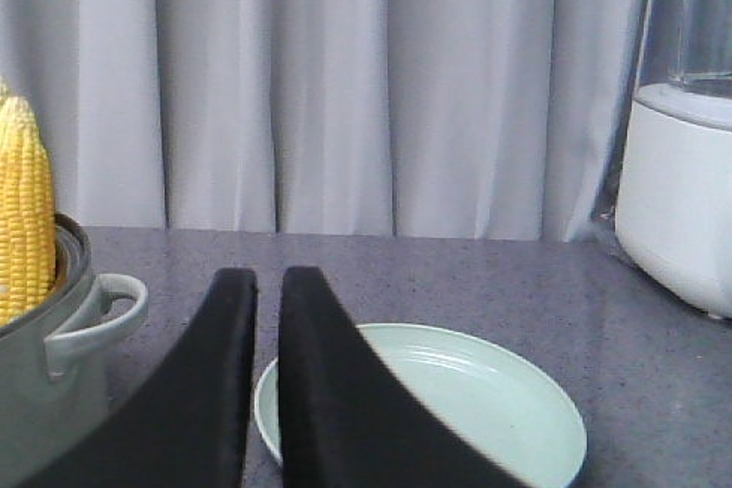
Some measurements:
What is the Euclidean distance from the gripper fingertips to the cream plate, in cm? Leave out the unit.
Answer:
43.3
